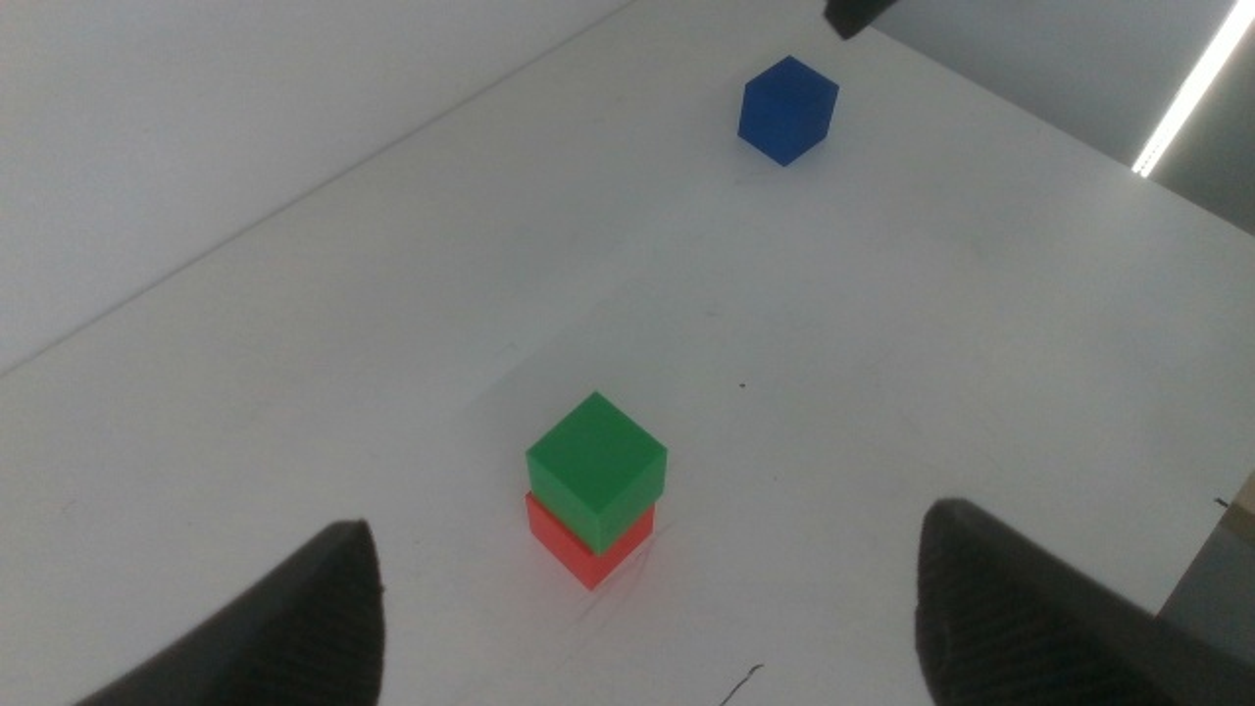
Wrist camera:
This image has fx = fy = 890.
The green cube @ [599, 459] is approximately 2.5 inches in width.
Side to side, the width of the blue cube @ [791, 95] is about 3.0 inches.
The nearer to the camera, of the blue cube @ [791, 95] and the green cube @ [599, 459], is the green cube.
